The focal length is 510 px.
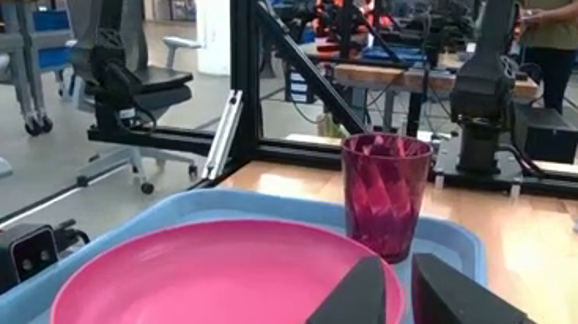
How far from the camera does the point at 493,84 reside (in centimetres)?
66.4

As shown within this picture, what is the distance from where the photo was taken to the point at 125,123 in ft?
3.150

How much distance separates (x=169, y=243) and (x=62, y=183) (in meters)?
2.603

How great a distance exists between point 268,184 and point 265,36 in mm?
238

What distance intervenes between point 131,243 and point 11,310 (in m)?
0.097

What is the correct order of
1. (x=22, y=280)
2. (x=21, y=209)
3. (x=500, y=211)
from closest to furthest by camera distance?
(x=22, y=280)
(x=500, y=211)
(x=21, y=209)

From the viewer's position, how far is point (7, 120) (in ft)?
13.289

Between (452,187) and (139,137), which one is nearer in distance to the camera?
(452,187)

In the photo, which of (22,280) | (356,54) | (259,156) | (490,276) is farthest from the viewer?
(356,54)

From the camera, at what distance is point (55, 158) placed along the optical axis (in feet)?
10.651

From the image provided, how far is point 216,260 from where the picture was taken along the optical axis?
0.480m

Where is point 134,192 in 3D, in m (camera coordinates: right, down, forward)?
(-0.799, 0.166, 2.815)

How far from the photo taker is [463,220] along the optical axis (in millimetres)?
612

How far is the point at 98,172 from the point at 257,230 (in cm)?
268.8

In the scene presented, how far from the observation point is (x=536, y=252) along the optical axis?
0.527 meters

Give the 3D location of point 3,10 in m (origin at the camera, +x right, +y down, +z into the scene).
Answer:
(-1.719, -0.918, 3.427)

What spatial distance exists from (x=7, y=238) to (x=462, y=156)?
1.878ft

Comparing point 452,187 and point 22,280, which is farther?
point 452,187

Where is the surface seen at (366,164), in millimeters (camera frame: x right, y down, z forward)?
(71, 2, 463)

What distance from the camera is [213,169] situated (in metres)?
0.741

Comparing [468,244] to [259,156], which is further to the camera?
[259,156]

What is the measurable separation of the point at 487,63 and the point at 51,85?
4.386 m

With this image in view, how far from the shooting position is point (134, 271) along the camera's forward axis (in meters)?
0.439
